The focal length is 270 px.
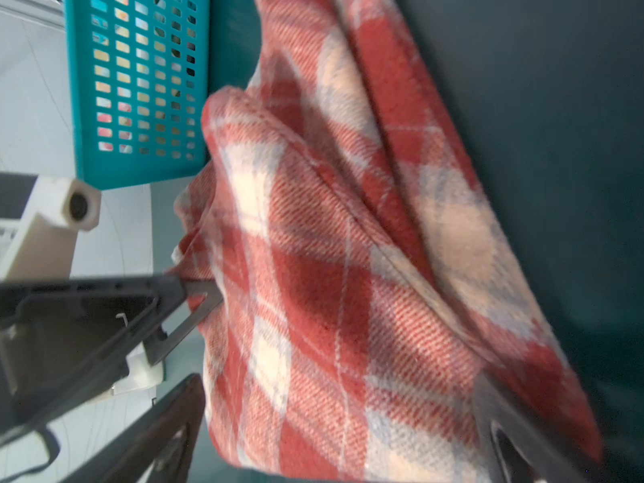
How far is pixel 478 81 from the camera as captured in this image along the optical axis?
0.10 meters

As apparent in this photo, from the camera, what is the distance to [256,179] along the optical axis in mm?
126

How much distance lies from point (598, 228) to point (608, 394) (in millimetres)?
45

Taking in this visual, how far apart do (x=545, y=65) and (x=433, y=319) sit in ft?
0.28

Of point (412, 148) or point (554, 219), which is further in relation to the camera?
point (412, 148)

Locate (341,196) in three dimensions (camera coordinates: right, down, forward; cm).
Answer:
(0.9, -1.7, 11.1)

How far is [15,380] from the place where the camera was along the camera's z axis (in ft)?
0.42

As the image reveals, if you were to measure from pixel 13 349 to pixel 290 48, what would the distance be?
18.2 centimetres

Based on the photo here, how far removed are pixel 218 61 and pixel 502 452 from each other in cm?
33.2

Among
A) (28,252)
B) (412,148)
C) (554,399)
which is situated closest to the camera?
(554,399)

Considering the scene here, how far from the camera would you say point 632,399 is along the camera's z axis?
0.07 m

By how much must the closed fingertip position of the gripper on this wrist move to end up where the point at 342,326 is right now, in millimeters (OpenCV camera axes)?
(5, -15, 17)

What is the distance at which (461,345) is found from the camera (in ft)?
0.29

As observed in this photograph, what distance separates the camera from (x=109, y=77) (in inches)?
8.57

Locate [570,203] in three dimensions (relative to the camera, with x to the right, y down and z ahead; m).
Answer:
(0.076, -0.011, 0.079)

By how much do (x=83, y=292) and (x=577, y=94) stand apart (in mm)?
222

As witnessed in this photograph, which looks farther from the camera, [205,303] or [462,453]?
[205,303]

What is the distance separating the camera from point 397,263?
3.99 inches

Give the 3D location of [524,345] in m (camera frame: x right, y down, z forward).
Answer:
(0.063, 0.030, 0.081)

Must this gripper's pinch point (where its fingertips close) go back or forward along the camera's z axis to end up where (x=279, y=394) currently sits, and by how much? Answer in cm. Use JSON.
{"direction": "forward", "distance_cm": 4.6}

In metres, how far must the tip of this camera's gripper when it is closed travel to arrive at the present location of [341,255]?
0.04

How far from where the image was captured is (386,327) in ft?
0.33

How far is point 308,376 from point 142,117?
24.8 centimetres

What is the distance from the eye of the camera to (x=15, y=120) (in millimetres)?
474

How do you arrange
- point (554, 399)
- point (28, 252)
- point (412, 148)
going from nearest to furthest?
point (554, 399) < point (412, 148) < point (28, 252)

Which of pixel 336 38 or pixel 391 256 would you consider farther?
pixel 336 38

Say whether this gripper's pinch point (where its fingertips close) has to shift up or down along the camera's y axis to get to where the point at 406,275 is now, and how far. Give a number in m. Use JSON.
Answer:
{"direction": "up", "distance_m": 0.036}
